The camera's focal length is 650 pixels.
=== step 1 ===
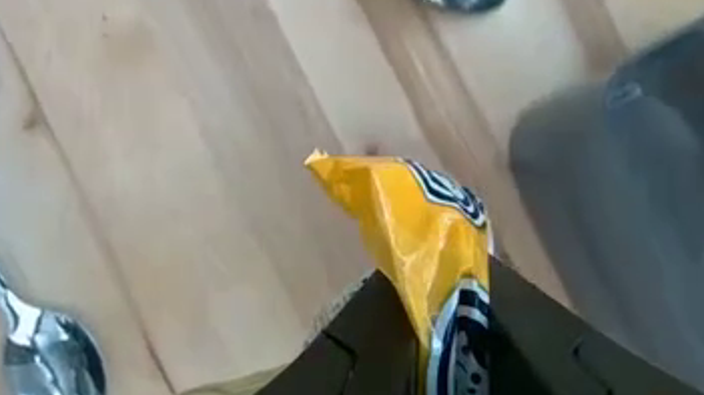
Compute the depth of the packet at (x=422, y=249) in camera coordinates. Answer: 8.5 cm
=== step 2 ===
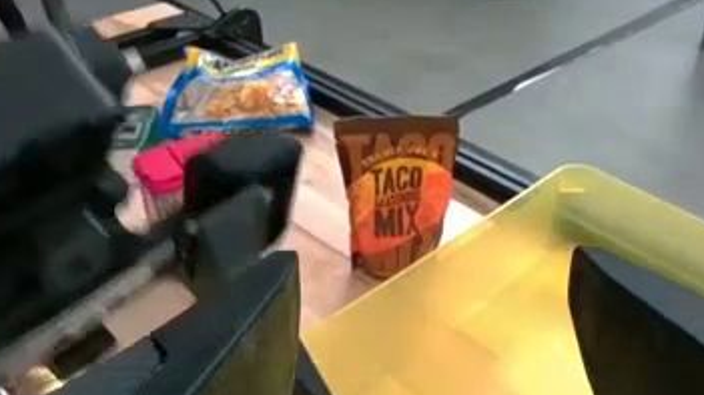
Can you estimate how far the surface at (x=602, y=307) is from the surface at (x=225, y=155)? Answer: 16.3 cm
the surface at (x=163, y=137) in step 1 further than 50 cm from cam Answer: no
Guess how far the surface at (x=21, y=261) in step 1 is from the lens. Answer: 22.9 cm
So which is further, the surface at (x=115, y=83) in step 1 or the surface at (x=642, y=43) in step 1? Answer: the surface at (x=642, y=43) in step 1
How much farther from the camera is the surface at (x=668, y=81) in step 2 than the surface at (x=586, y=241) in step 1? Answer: 228.8 cm
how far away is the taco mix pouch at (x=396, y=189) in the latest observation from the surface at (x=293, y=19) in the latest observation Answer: 285.4 cm
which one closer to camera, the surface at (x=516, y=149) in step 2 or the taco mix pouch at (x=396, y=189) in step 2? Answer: the taco mix pouch at (x=396, y=189) in step 2
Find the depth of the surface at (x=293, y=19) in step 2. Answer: 312.8 cm
